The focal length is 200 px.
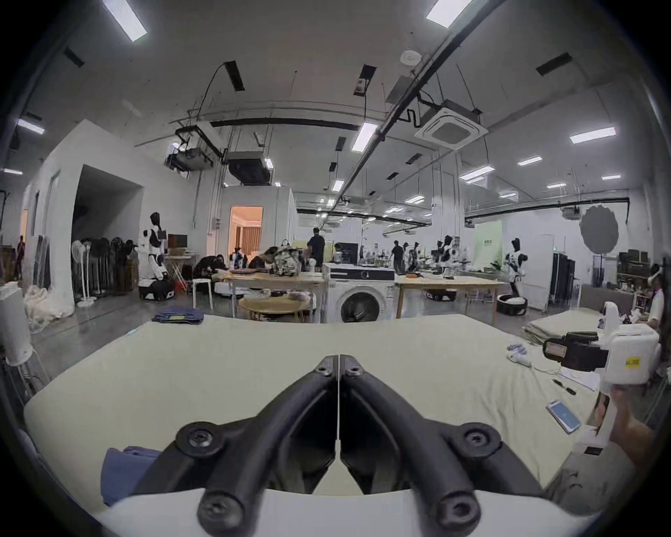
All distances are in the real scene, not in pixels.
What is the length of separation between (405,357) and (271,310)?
130.1 centimetres

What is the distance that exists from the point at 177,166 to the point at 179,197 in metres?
0.99

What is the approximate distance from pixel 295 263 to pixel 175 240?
449.6cm

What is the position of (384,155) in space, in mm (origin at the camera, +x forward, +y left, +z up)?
(7234, -2004, 4733)

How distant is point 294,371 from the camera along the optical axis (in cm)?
61.1

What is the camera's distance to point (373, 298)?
171.2 centimetres

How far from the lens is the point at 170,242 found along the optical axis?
3903mm

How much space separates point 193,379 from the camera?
0.43 m

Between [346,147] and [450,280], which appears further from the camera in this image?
[346,147]

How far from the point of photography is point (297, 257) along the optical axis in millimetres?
1791

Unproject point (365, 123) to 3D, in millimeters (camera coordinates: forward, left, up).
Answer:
(3047, -542, 2706)

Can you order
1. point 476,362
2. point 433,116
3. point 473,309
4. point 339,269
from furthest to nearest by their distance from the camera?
point 473,309 → point 433,116 → point 339,269 → point 476,362

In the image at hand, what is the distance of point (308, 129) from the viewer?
571.1 centimetres

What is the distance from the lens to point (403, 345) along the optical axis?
0.85 meters

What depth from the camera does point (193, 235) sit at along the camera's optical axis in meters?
5.00

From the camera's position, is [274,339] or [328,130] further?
[328,130]

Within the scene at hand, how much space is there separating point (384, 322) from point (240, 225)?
20.863ft

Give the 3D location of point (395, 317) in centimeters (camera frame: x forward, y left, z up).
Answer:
(181.0, -56.5, -46.6)

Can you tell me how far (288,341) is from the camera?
83.8 centimetres

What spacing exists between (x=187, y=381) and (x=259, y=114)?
6.61m

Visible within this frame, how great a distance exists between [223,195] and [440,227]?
758.0cm

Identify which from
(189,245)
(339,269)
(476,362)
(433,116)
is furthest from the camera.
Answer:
(189,245)

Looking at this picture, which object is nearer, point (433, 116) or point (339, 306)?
point (339, 306)
